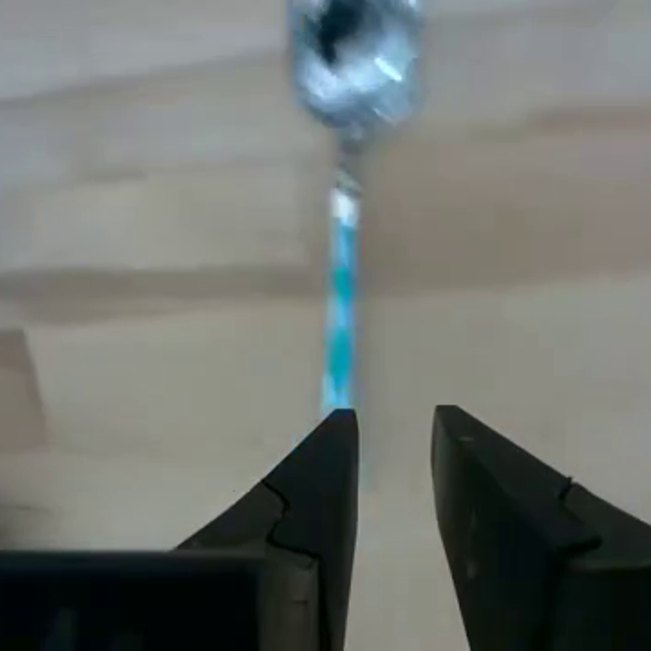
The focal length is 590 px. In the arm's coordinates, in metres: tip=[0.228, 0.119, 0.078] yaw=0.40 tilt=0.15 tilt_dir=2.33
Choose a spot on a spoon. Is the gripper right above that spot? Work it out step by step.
Spoon: pixel (337, 272)
Where the gripper would land: (372, 329)
Error right in the image ≈ -0.011 m
Error up in the image ≈ 0.020 m
Image right, in the arm's axes = (cos(yaw), sin(yaw)) = (cos(0.40), sin(0.40)) = (0.921, 0.389)
Image up, in the arm's axes = (-sin(yaw), cos(yaw)) = (-0.389, 0.921)
Move = error right · image right + error up · image up = -0.011 · (0.921, 0.389) + 0.020 · (-0.389, 0.921) = (-0.018, 0.014) m
Goal = tip + move = (0.228, 0.119) + (-0.018, 0.014) = (0.210, 0.133) m
Distance to move = √((-0.018)² + 0.014²) = 0.023 m
Lined up (within 0.02 m)? 0.023 ≥ 0.02, so no
